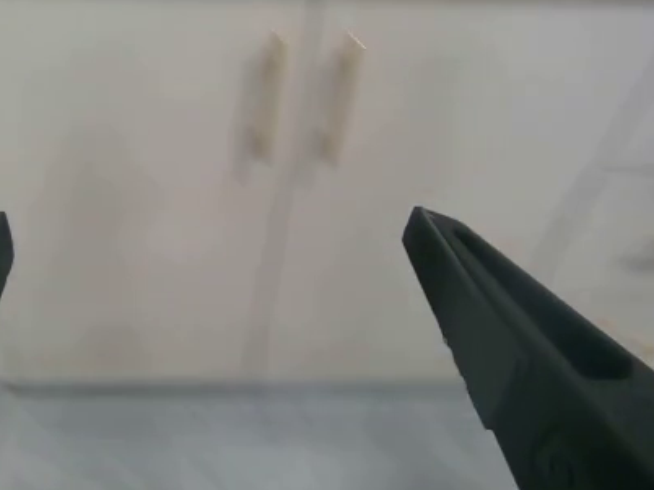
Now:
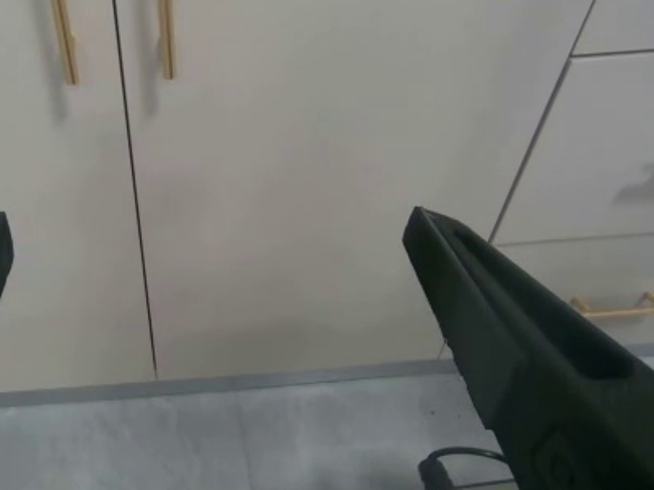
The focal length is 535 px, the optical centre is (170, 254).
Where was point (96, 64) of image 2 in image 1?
[280, 147]
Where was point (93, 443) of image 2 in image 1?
[193, 429]
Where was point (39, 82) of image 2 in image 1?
[238, 156]
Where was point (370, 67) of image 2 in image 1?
[461, 163]
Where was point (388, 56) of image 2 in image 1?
[474, 156]
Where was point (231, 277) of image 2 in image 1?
[332, 302]
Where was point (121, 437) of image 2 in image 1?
[216, 426]
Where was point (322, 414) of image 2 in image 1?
[377, 418]
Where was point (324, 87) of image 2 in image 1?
[428, 173]
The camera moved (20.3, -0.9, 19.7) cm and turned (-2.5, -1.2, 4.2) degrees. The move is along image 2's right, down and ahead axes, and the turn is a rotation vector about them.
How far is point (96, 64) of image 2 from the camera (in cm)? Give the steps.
Same point in image 1: (280, 147)
Lens distortion: small
With the camera's turn undone = (280, 147) rotated by (2.5, 1.2, -4.2) degrees = (284, 114)
Parallax in x = 284 - 96 = 188 px
Pixels from centre = 284 - 170 = 114 px
Depth = (focal length * move right - pixels from centre * move ahead) / parallax = (535 * 20.3 - 114 * 19.7) / 188 = (10860.5 - 2245.8) / 188 = 8614.7 / 188 = 45.8 cm
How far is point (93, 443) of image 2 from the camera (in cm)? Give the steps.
Same point in image 1: (193, 429)
Lens distortion: small
With the camera's turn undone = (193, 429) rotated by (2.5, 1.2, -4.2) degrees = (216, 401)
Parallax in x = 216 - 93 = 123 px
Pixels from centre = 216 - 170 = 46 px
Depth = (focal length * move right - pixels from centre * move ahead) / parallax = (535 * 20.3 - 46 * 19.7) / 123 = (10860.5 - 906.2) / 123 = 9954.3 / 123 = 80.9 cm
